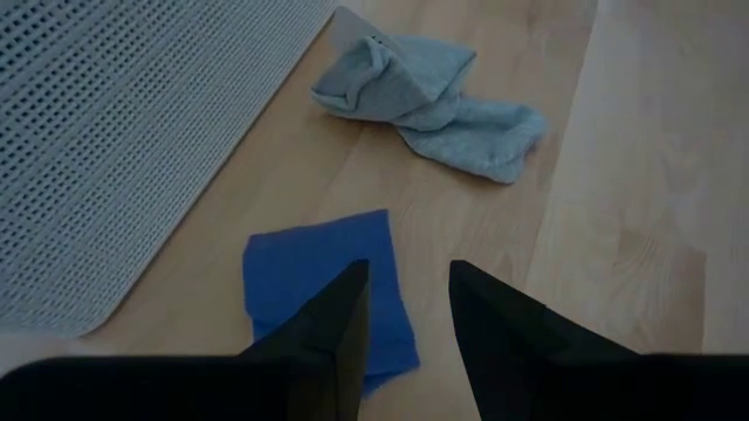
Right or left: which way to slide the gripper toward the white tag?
left
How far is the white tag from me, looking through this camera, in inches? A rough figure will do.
13
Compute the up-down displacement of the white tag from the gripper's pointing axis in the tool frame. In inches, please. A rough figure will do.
4 up
